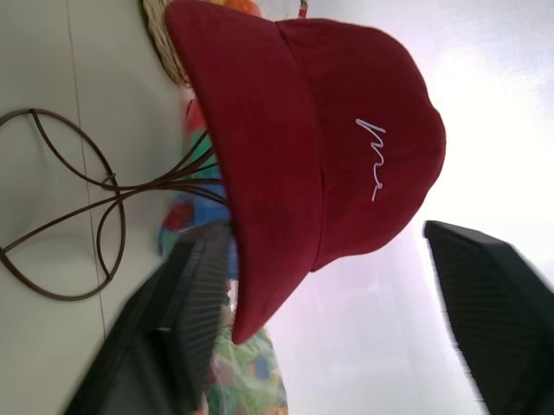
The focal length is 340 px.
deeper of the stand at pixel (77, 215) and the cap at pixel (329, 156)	the stand
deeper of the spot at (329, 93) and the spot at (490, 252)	the spot at (329, 93)
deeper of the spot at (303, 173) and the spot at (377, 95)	the spot at (377, 95)
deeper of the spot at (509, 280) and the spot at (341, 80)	the spot at (341, 80)
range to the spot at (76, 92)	32.8 centimeters
